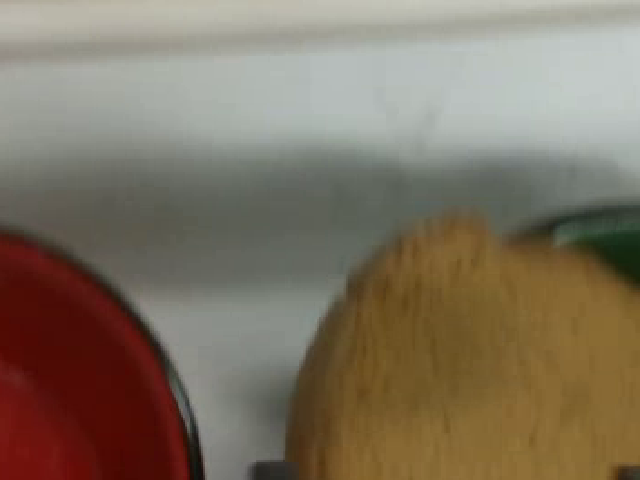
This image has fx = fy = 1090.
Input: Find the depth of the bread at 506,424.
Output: About 26.7 cm.
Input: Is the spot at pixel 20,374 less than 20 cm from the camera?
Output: No.
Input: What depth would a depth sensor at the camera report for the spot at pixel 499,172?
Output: About 35.3 cm.
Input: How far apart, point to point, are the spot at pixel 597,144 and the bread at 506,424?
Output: About 12.2 cm.
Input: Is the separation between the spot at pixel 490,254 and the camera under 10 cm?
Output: No.
